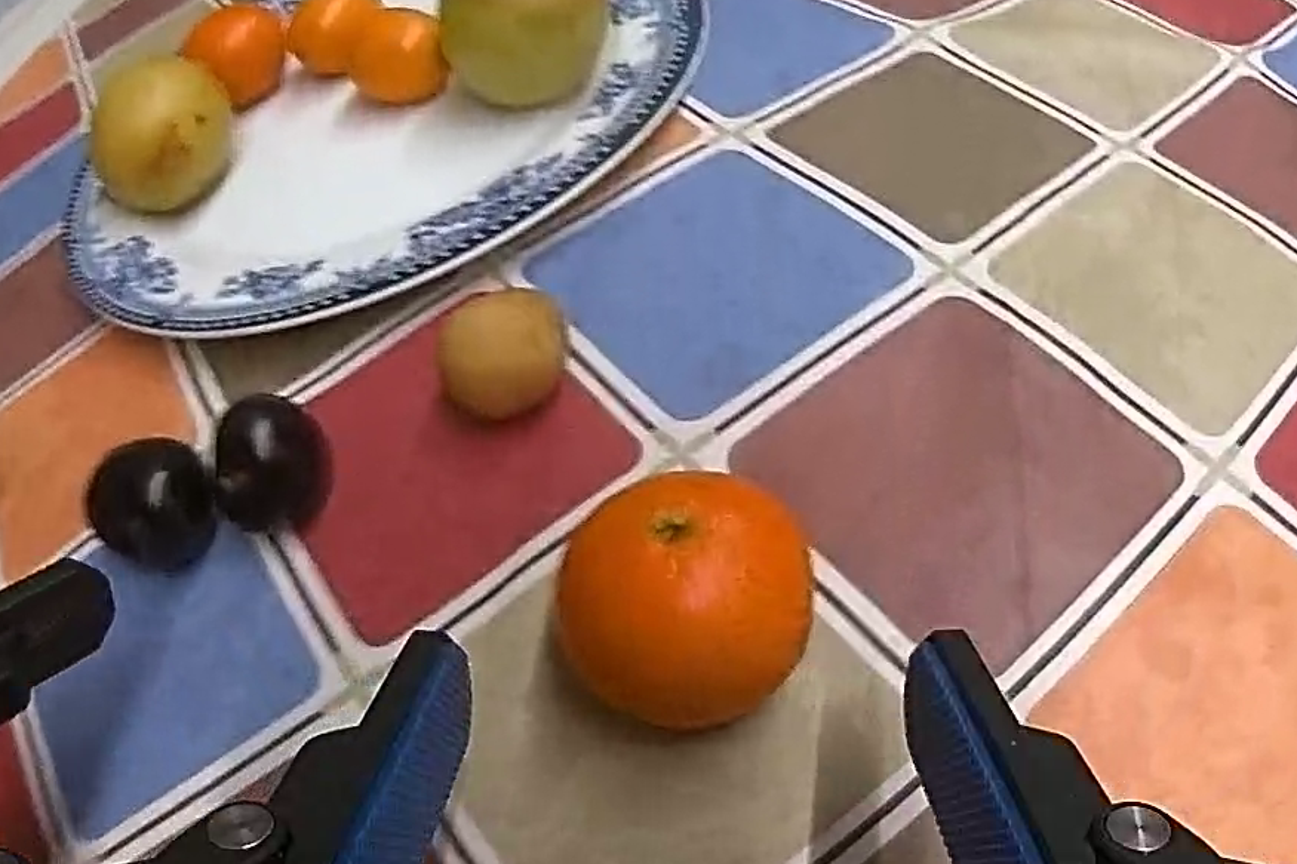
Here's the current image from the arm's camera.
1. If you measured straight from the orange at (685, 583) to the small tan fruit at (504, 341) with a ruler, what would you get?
Approx. 6.9 cm.
